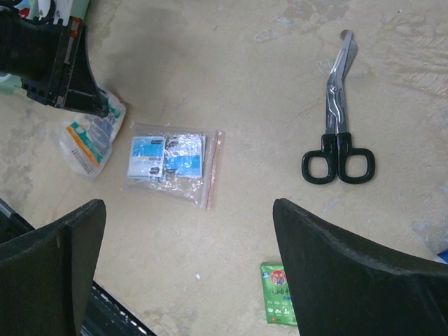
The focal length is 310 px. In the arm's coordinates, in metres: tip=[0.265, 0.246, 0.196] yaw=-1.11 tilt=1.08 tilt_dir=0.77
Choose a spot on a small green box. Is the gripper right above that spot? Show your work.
Small green box: pixel (276, 288)
Spot straight below the gripper: (280, 204)
Error right in the image ~ -0.002 m
Error up in the image ~ -0.081 m
Image right, in the arm's axes = (cos(yaw), sin(yaw)) = (cos(-1.11), sin(-1.11)) = (0.445, -0.896)
Image up, in the arm's axes = (-sin(yaw), cos(yaw)) = (0.896, 0.445)
Move = error right * image right + error up * image up = -0.002 * (0.445, -0.896) + (-0.081) * (0.896, 0.445) = (-0.073, -0.034) m
Target = tip + move = (0.265, 0.246) + (-0.073, -0.034) = (0.192, 0.212) m
Distance to move = sqrt((-0.073)**2 + (-0.034)**2) = 0.081 m
Lined up (within 0.02 m)? 0.081 >= 0.02, so no
